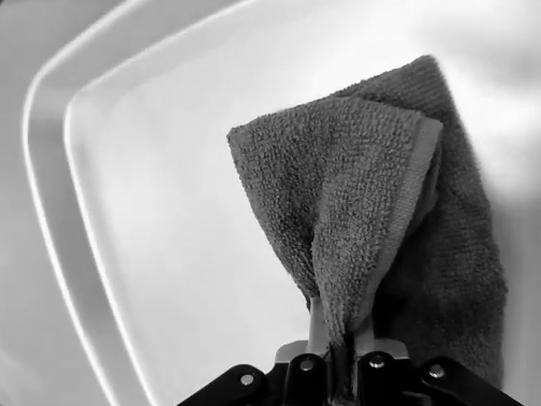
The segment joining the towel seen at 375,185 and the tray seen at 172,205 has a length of 11.8 centimeters.
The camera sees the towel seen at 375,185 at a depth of 11.1 centimeters.
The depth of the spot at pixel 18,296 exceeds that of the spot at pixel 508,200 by 22.7 centimeters.
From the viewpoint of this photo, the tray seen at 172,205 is 19.7 centimeters away.
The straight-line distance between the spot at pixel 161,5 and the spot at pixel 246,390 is 15.4 centimeters.
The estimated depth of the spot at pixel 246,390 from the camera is 9.0 centimeters.
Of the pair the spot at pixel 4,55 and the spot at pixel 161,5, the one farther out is the spot at pixel 4,55.
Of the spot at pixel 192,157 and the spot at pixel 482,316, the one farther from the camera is the spot at pixel 192,157.
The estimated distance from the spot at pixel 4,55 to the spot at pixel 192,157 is 21.9 centimeters.
